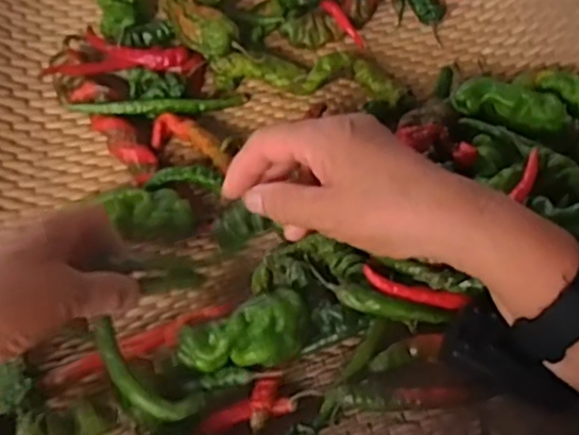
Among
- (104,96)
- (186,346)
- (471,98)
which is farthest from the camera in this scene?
(104,96)

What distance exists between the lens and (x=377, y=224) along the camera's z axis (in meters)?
0.335

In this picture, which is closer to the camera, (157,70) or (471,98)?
(471,98)

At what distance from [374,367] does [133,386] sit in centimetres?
13.1

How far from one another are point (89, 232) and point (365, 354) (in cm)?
16.7

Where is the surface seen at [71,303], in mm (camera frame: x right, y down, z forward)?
(-101, 39, 353)

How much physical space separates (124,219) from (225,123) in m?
0.116

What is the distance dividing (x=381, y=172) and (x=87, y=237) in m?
0.163

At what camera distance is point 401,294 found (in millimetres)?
407

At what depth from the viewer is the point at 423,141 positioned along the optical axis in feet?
1.504

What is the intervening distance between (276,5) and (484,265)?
0.328m

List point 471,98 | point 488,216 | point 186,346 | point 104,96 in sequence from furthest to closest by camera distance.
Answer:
point 104,96
point 471,98
point 186,346
point 488,216

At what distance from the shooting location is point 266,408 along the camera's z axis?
0.397 m

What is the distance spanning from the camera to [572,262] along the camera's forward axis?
0.315 meters

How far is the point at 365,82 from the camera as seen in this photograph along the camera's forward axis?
534 millimetres

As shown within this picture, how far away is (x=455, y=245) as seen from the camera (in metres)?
0.323

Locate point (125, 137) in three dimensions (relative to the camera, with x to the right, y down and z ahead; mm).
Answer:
(-118, -61, 522)

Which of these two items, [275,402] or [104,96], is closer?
[275,402]

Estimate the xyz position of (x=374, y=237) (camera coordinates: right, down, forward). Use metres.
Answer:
(0.043, 0.009, 0.339)

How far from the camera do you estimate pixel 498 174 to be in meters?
0.437

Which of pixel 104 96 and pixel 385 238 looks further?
pixel 104 96

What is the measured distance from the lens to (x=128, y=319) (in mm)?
475

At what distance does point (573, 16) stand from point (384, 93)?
17.0cm
